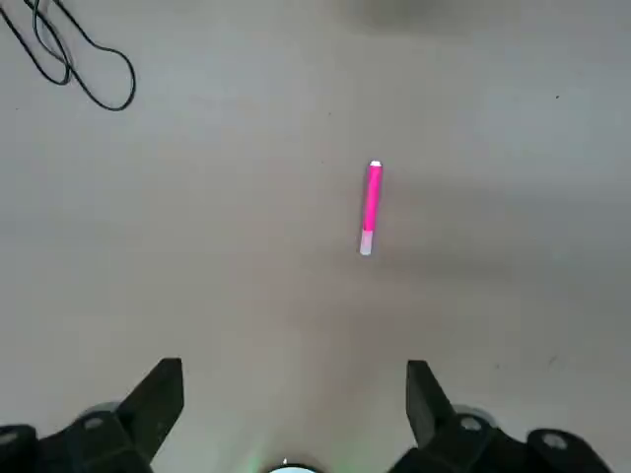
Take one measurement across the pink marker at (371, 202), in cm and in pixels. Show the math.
True size ≈ 13.3 cm
Edge pixels: (366, 255), (376, 161)
Size in pixels = √((376 − 366)² + (255 − 161)²) = 95 px
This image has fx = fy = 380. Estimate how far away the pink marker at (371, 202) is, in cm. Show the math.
Depth = focal length × true size ÷ size in pixels = 380 × 13.3 ÷ 95 = 53.2 cm
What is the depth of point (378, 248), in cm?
55.8
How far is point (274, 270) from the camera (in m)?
0.57
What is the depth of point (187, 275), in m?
0.58
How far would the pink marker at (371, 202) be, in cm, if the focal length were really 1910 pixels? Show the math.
Depth = focal length × true size ÷ size in pixels = 1910 × 13.3 ÷ 95 = 267.4 cm
